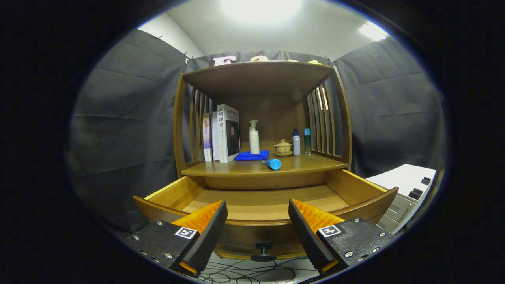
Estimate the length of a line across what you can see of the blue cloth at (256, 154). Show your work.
Real span ~ 13.8 cm
Opposite edges: (237, 156), (269, 154)
Span in the image = sqrt((269 - 237)**2 + (156 - 154)**2) = 32 px
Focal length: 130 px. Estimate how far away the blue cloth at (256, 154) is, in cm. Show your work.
Distance = focal length * real span / span in the image = 130 * 13.8 / 32 = 56.1 cm
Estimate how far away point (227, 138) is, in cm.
51.9
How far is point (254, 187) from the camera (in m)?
0.454
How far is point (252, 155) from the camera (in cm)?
54.8
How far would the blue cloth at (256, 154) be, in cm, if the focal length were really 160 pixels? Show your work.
Distance = focal length * real span / span in the image = 160 * 13.8 / 32 = 69.0 cm
